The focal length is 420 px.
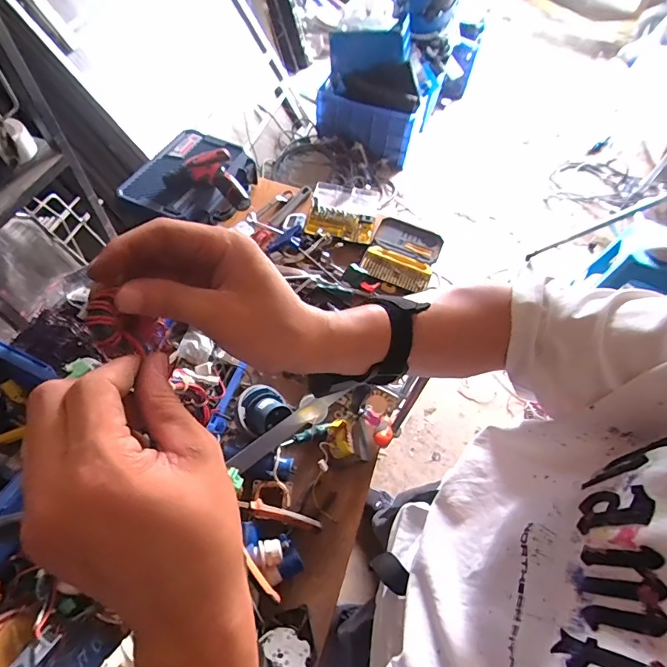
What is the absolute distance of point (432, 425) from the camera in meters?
1.688

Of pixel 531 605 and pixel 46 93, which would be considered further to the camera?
pixel 46 93

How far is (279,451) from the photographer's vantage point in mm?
825

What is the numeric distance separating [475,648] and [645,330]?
0.280 m

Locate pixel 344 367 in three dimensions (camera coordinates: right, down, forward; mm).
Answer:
(8, 24, 303)

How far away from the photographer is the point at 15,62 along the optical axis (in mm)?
870

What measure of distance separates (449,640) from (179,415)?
32.5cm

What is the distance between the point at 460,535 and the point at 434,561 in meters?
0.038

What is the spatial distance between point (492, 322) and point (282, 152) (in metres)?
2.563

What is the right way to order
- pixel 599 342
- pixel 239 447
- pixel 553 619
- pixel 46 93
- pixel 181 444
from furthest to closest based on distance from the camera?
pixel 46 93
pixel 239 447
pixel 599 342
pixel 553 619
pixel 181 444

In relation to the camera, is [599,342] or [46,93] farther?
[46,93]

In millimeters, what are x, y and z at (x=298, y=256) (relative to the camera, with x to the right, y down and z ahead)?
(-95, -207, 1124)

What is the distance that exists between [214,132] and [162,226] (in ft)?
8.130

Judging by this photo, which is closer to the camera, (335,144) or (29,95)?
(29,95)

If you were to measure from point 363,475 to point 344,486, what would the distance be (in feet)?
0.143

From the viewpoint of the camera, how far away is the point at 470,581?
0.386 m

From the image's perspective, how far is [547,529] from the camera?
0.308 meters

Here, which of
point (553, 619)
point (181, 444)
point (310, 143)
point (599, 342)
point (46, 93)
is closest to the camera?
point (181, 444)

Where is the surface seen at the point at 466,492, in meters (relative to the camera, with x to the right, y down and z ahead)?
(0.150, 0.179, 0.468)

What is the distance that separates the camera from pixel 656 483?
24.1 centimetres

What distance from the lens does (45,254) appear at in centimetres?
131.6

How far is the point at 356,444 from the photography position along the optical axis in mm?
827

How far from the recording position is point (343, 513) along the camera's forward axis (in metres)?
0.810
